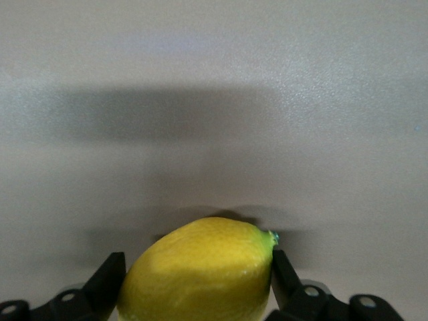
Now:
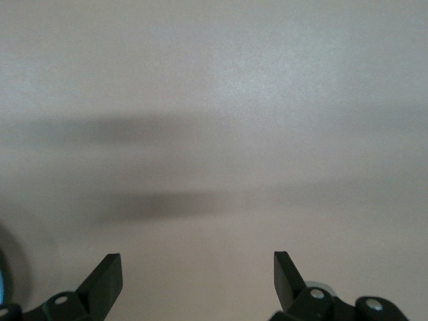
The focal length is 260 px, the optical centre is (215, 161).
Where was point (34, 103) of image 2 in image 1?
out of view
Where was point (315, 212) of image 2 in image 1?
out of view
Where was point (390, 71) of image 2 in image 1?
[389, 216]
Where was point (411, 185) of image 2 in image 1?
out of view
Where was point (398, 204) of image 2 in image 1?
out of view
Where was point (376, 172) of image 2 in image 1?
out of view
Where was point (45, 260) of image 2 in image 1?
out of view
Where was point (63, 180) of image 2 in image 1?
out of view
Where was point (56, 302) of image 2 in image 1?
on the gripper
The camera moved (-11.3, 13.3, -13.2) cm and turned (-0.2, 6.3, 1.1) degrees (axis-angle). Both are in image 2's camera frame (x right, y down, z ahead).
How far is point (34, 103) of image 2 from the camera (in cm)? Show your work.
Same point in image 1: out of view, so can't triangulate
Depth by eye ≈ 27.8 cm
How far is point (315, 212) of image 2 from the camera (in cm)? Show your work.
Same point in image 1: out of view, so can't triangulate
Depth by eye ≈ 32.7 cm
